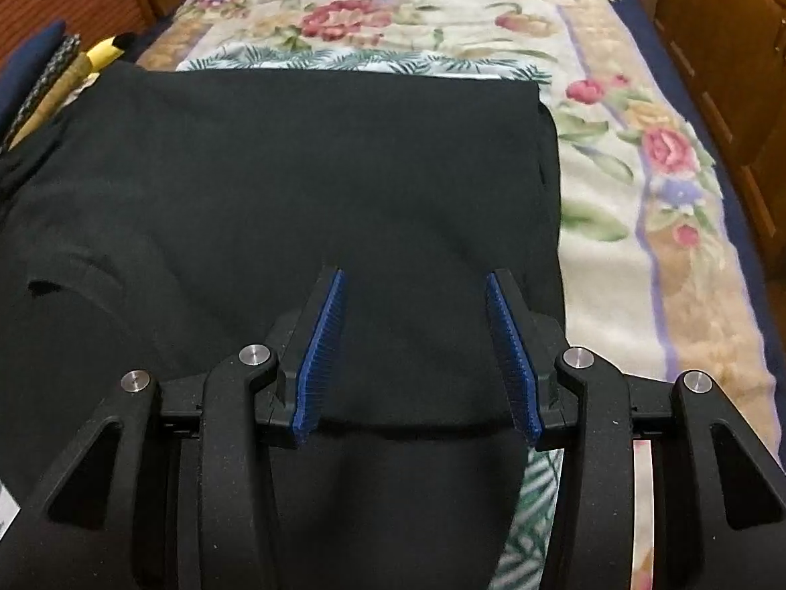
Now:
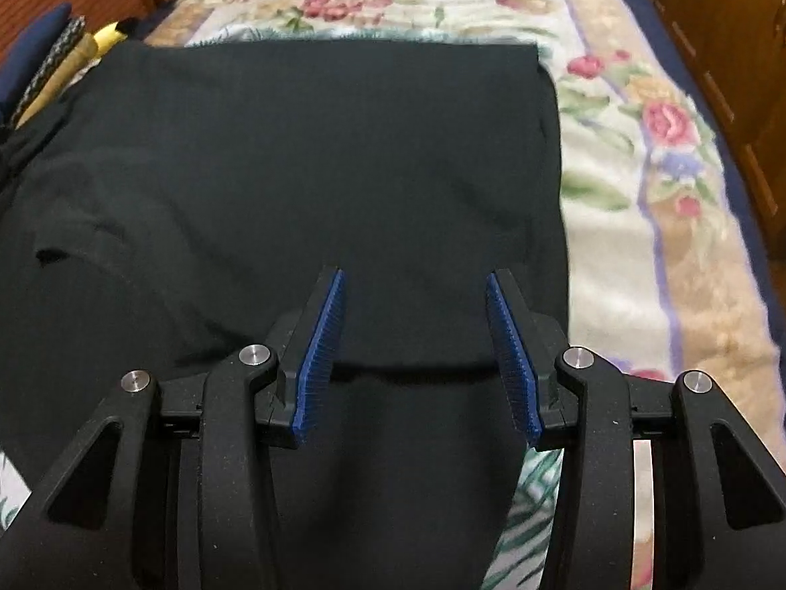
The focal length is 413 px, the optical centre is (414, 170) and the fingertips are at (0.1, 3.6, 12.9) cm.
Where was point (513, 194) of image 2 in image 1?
[511, 229]
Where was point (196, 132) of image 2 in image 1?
[188, 165]
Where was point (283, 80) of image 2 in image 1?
[277, 112]
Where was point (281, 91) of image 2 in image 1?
[274, 125]
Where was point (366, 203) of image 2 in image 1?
[360, 247]
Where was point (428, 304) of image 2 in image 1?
[423, 360]
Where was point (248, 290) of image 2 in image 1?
[239, 340]
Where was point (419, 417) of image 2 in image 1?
[414, 471]
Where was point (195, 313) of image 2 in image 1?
[186, 361]
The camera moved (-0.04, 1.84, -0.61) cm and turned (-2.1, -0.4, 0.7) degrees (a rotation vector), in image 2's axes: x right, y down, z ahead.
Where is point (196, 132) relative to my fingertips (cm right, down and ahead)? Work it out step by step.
Same point in image 1: (188, 165)
Lens distortion: too large to triangulate
Estimated depth ≈ 28.3 cm
Right of the camera ≈ -16.6 cm
Down from the camera ≈ -2.9 cm
From the fingertips = (right, down, depth) - fingertips = (-16.6, -2.9, 28.3) - (0.1, 3.6, 12.9) = (-16.7, -6.5, 15.4) cm
If I closed now, would that point be between the fingertips? no
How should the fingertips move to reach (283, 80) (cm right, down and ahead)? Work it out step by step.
Same point in image 1: (277, 112)
Lens distortion: too large to triangulate
Estimated depth ≈ 30.6 cm
Right of the camera ≈ -10.2 cm
Down from the camera ≈ -7.1 cm
From the fingertips = (right, down, depth) - fingertips = (-10.2, -7.1, 30.6) - (0.1, 3.6, 12.9) = (-10.3, -10.7, 17.7) cm
If I closed now, would that point be between the fingertips? no
